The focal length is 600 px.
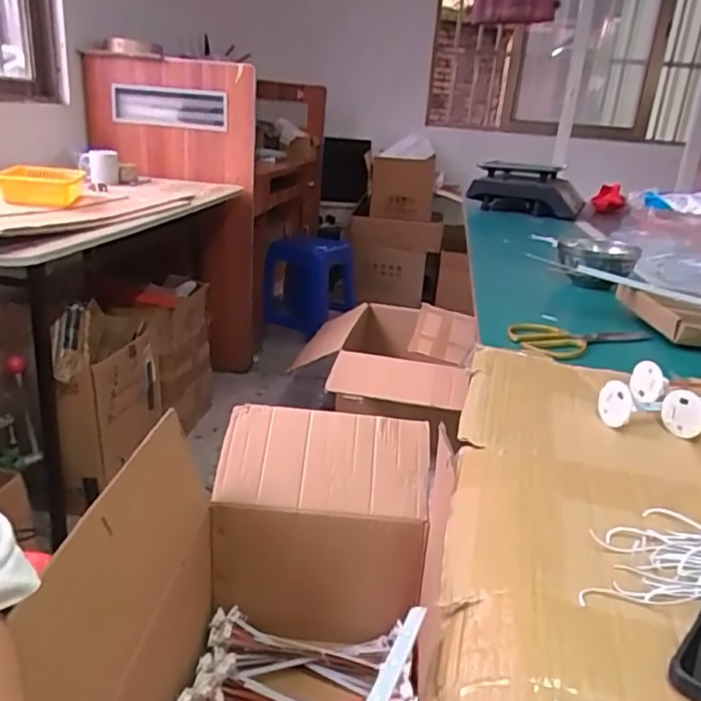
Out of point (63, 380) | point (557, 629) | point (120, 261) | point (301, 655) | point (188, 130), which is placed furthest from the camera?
point (188, 130)

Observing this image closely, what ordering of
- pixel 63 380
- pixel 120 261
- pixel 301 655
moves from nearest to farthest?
pixel 301 655 < pixel 63 380 < pixel 120 261

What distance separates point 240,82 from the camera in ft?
6.950

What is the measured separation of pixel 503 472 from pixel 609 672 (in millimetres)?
180

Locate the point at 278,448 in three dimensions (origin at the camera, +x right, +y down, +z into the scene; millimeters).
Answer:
(-141, 193, 1186)

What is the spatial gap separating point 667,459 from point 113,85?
2.352m

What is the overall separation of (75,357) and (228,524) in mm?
572

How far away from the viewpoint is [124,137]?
2340 mm

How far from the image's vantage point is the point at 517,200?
6.078 feet

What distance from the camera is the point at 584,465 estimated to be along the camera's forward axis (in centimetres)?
46.1

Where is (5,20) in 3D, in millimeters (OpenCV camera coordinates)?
(-1235, -1180, 2162)

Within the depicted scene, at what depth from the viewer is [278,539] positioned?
114.6 centimetres

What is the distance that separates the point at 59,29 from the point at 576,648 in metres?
2.589

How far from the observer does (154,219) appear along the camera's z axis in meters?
1.687

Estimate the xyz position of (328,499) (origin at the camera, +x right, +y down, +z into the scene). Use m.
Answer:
(-0.041, 0.277, 1.127)

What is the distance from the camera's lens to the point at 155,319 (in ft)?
6.246

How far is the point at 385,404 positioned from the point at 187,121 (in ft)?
4.441

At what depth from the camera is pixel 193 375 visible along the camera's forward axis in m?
1.976

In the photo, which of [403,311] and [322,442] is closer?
[322,442]

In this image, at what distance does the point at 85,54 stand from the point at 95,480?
1.617m

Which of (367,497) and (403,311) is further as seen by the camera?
(403,311)

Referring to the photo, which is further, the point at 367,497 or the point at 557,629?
the point at 367,497

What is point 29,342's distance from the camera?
135.8 centimetres
